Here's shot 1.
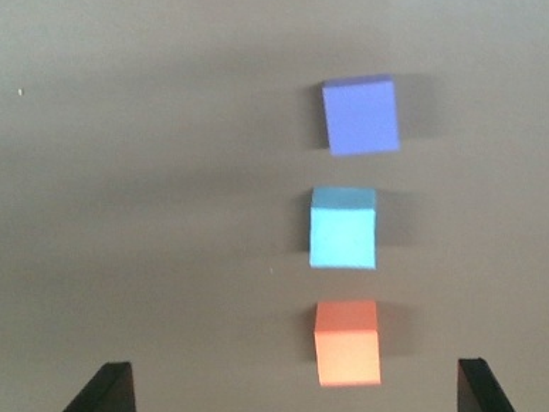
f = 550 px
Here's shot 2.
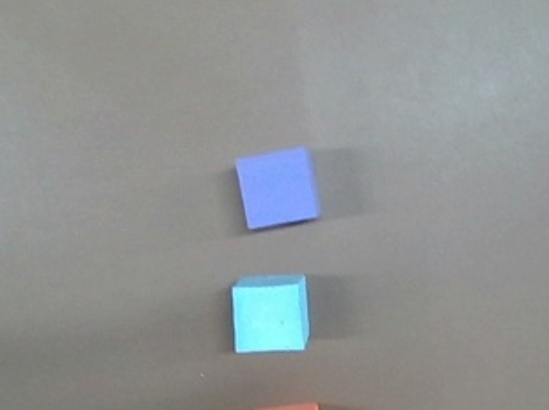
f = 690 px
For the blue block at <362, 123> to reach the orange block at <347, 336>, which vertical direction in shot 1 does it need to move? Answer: down
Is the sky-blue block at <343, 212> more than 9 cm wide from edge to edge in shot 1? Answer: no
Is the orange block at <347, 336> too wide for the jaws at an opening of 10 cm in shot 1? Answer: no
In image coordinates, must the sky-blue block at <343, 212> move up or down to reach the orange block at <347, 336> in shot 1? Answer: down
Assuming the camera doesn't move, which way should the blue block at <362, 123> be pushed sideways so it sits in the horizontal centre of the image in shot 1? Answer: left
